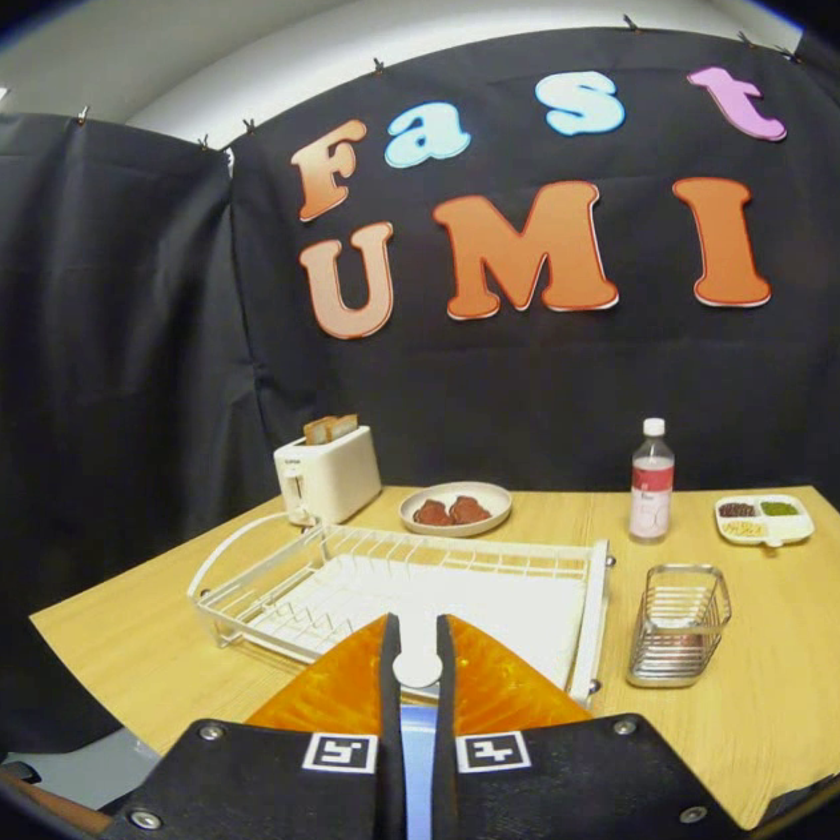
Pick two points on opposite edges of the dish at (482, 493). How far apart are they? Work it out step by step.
Real span ≈ 19.0 cm
Opposite edges: (398, 509), (510, 509)
Span in the image = 510 - 398 = 112 px
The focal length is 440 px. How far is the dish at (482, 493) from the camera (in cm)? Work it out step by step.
Distance from the camera = focal length · real span / span in the image = 440 · 19.0 / 112 = 74.6 cm
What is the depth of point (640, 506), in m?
0.517
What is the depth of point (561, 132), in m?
0.646
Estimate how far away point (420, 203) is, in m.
0.836
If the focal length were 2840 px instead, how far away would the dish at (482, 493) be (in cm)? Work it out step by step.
Distance from the camera = focal length · real span / span in the image = 2840 · 19.0 / 112 = 481.8 cm
